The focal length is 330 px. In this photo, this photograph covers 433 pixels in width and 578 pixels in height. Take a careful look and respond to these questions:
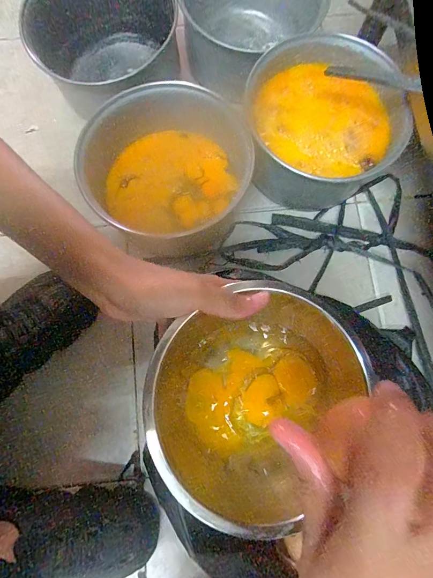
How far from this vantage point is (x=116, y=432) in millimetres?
492

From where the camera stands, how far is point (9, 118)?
59.3 centimetres

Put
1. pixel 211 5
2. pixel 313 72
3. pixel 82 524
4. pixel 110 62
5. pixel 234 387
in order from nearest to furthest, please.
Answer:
pixel 234 387
pixel 82 524
pixel 313 72
pixel 211 5
pixel 110 62

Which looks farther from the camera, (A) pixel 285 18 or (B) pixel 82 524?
(A) pixel 285 18

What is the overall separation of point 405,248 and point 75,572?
0.654 meters

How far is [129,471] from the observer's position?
47.9 cm

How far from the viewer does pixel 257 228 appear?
0.549m

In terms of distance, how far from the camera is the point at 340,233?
0.547 m

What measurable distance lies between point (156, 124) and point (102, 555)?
603mm

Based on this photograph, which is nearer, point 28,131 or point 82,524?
point 82,524

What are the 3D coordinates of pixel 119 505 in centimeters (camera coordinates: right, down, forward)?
(-13.5, 30.2, 45.4)

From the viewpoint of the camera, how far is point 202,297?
9.23 inches

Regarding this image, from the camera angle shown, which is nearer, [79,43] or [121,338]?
[121,338]

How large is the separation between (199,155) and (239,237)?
0.148m

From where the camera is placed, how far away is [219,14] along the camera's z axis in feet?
1.968

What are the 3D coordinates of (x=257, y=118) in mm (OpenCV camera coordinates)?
(61, -254, 485)

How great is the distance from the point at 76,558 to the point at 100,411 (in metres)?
0.175

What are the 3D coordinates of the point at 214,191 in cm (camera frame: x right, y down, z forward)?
(-0.4, -15.9, 53.2)

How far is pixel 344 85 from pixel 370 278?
0.302 metres

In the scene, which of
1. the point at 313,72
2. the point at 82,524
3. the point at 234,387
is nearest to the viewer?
the point at 234,387

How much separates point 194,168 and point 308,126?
0.611ft

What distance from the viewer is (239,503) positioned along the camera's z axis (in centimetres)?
26.7

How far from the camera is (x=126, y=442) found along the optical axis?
491mm
